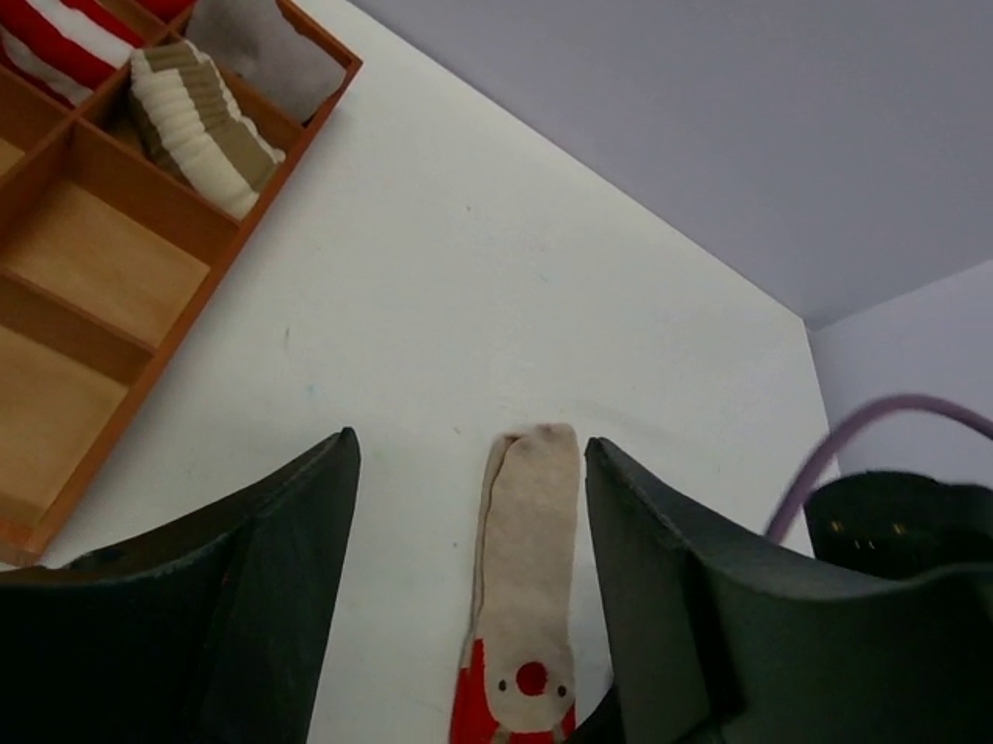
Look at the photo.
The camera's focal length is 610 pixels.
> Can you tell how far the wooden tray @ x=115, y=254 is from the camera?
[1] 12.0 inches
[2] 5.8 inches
1
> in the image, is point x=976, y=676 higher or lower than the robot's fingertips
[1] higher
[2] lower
2
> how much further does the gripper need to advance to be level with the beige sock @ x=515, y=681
0.3 inches
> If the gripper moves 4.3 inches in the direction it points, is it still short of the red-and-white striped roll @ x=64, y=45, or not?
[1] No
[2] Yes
2
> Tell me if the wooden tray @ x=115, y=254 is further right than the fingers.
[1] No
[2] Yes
1
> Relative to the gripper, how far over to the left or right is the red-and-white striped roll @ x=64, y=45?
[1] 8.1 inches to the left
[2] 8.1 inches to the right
1
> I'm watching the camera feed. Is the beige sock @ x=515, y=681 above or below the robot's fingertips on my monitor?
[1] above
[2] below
2
